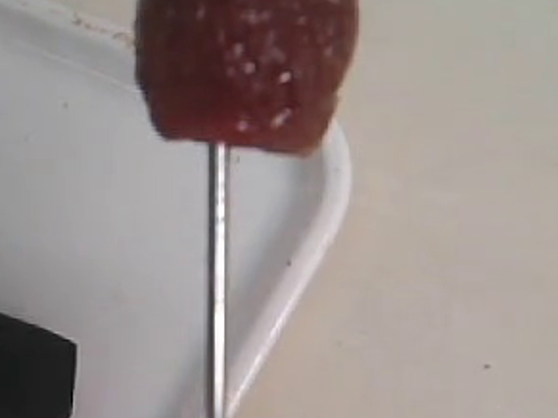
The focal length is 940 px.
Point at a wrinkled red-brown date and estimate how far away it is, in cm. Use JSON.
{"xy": [250, 10], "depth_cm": 9.4}
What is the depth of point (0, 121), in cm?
30.2
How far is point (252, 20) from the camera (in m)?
0.094
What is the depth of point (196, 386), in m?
0.246
